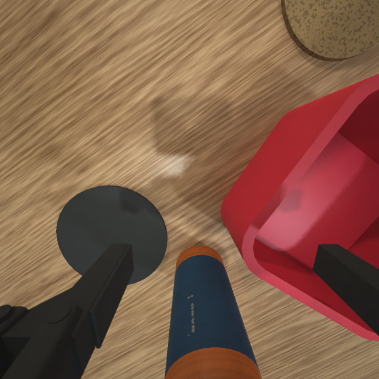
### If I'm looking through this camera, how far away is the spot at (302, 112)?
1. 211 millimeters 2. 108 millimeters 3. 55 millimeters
2

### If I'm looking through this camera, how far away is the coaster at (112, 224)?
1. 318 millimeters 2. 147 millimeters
2

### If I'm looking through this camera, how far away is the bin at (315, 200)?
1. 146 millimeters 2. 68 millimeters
1

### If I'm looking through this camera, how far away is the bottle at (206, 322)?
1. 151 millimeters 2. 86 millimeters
2

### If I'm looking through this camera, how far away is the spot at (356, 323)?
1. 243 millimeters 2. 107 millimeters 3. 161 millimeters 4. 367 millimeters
2

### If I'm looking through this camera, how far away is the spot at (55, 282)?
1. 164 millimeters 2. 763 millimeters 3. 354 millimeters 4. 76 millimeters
1

